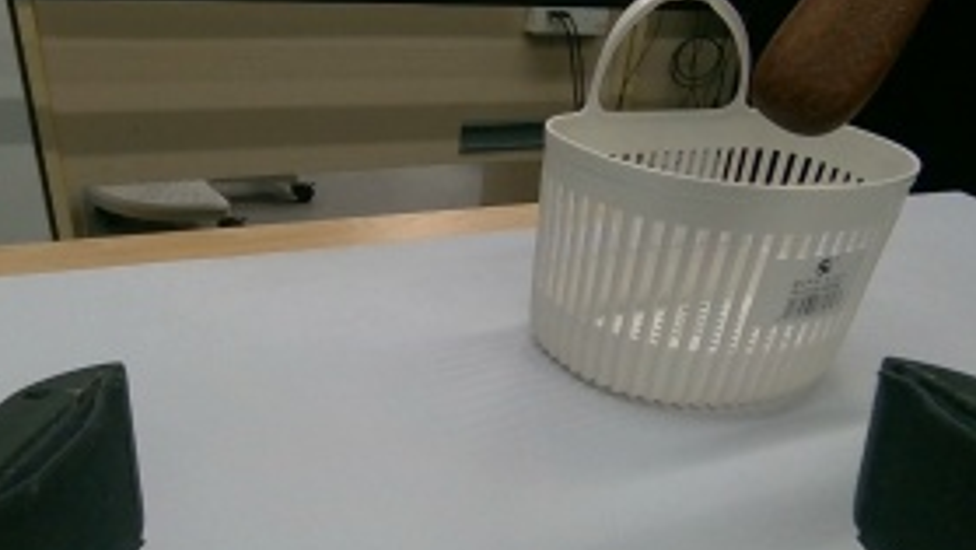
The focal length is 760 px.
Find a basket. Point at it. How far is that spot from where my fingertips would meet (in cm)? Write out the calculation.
Where the fingertips would meet: at (482, 394), depth ≈ 11.4 cm
Basket: at (718, 218), depth ≈ 27.4 cm
Ahead = object depth - fingertip depth = 27.4 - 11.4 = 16.0 cm
Right of the fingertips ≈ 9.9 cm
Down from the fingertips ≈ -5.3 cm
Distance = √(ahead² + right² + down²) = √(16.0² + 9.9² + (-5.3)²) = 19.5 cm
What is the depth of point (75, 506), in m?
0.075
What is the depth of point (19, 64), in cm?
120.4
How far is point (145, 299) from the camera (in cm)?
37.9
